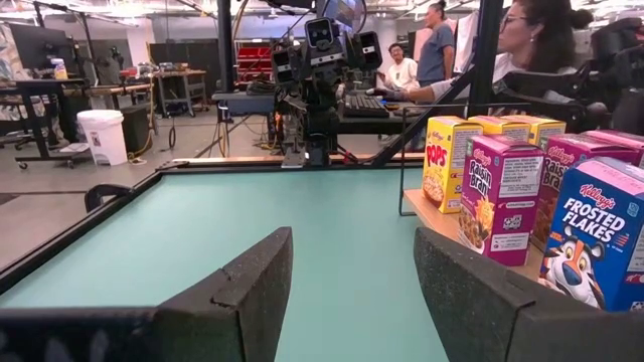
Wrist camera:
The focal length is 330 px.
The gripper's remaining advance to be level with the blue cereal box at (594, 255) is 3.6 inches.
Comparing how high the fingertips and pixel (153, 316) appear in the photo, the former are higher.
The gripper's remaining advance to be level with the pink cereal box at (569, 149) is 8.0 inches.
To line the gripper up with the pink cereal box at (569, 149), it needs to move 8.7 inches to the right.
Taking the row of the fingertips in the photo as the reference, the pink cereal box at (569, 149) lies above it.
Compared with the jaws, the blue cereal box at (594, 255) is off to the right.
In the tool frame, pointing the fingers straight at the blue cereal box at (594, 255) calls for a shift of 6.7 inches to the right and 2.5 inches down.
